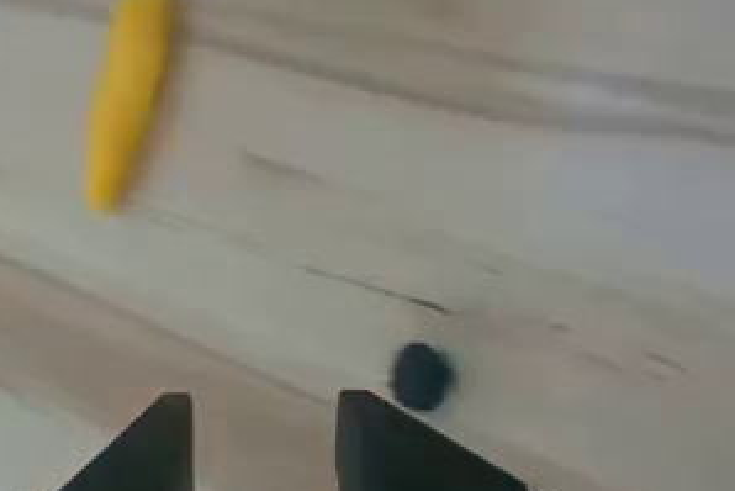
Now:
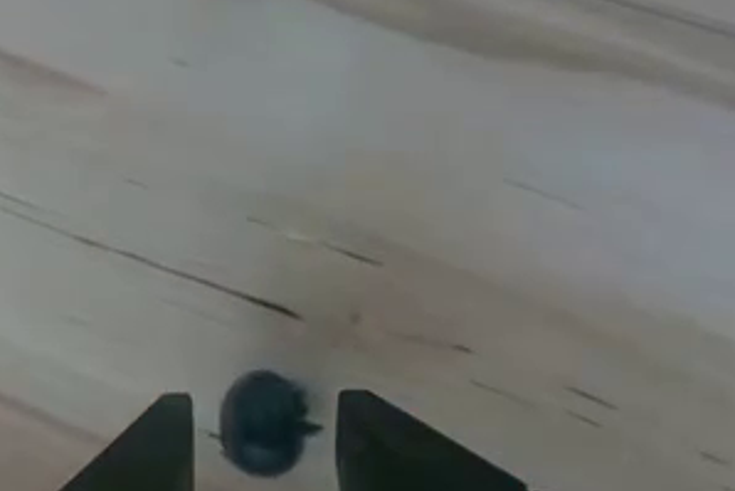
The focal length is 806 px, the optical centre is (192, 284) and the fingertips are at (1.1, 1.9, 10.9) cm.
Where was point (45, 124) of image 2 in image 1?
[288, 200]
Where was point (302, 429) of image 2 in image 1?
[446, 383]
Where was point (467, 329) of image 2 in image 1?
[563, 313]
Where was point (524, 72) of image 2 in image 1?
[599, 140]
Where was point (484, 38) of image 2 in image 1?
[571, 121]
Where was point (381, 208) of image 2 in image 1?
[500, 237]
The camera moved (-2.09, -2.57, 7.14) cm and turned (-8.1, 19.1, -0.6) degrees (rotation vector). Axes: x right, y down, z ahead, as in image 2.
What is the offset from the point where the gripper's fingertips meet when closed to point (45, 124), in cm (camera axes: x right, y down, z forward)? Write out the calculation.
Match in image 1: (288, 200)
Lens distortion: small
Without the rotation = (288, 200) rotated by (8.1, -19.1, 0.6) degrees = (16, 78)
Disparity in y = 78 − 124 = -46 px
Pixels from centre = 78 − 284 = -206 px
Depth = (focal length × move down − pixels from centre × move ahead) ÷ disparity = (806 × (-2.57) − (-206) × 7.14) ÷ (-46) = (-2071.42 − (-1470.84)) ÷ (-46) = -600.58 ÷ (-46) = 13.1 cm
Right of the camera = (x − centre x) × depth ÷ focal length = (45 − 192) × 13.1 ÷ 806 = -2.4 cm
Down from the camera = (y − centre y) × depth ÷ focal length = (124 − 284) × 13.1 ÷ 806 = -2.6 cm
Offset = (right, down, depth) − fingertips = (-2.4, -2.6, 13.1) − (1.1, 1.9, 10.9) = (-3.5, -4.5, 2.2) cm
Between the fingers? no
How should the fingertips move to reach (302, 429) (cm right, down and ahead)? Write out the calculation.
Match in image 1: (446, 383)
Lens distortion: small
Without the rotation = (446, 383) rotated by (8.1, -19.1, 0.6) degrees = (168, 267)
Disparity in y = 267 − 429 = -162 px
Pixels from centre = 267 − 284 = -17 px
Depth = (focal length × move down − pixels from centre × move ahead) ÷ disparity = (806 × (-2.57) − (-17) × 7.14) ÷ (-162) = (-2071.42 − (-121.38)) ÷ (-162) = -1950.04 ÷ (-162) = 12.0 cm
Right of the camera = (x − centre x) × depth ÷ focal length = (302 − 192) × 12.0 ÷ 806 = 1.6 cm
Down from the camera = (y − centre y) × depth ÷ focal length = (429 − 284) × 12.0 ÷ 806 = 2.2 cm
Offset = (right, down, depth) − fingertips = (1.6, 2.2, 12.0) − (1.1, 1.9, 10.9) = (0.5, 0.3, 1.1) cm
Between the fingers? maybe
